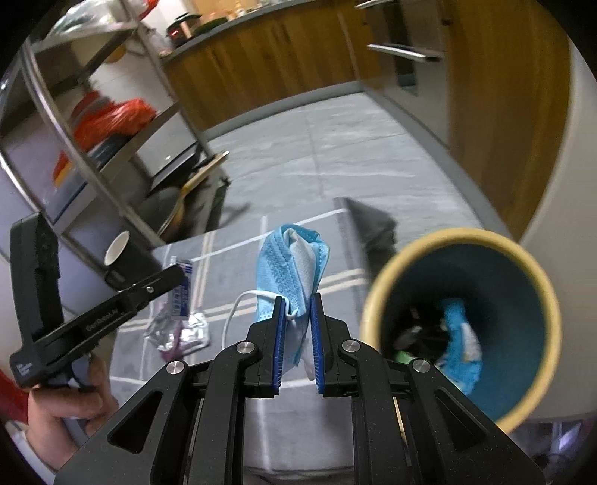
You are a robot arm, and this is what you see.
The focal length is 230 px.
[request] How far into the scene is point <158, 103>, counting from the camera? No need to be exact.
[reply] 93 cm
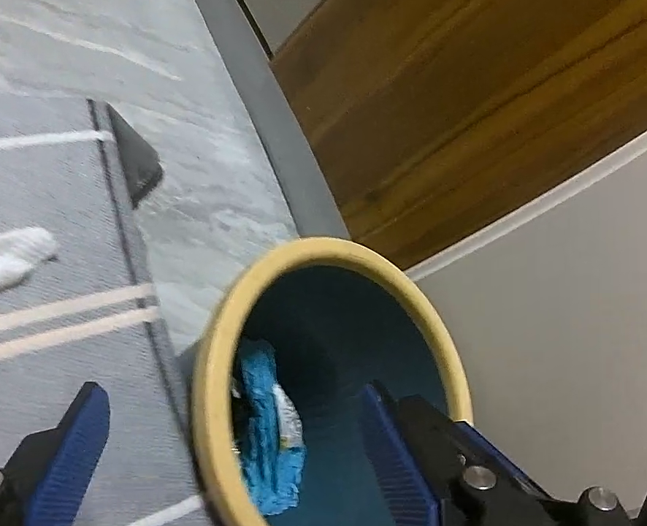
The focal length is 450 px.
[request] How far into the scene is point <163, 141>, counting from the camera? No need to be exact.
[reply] 61 cm
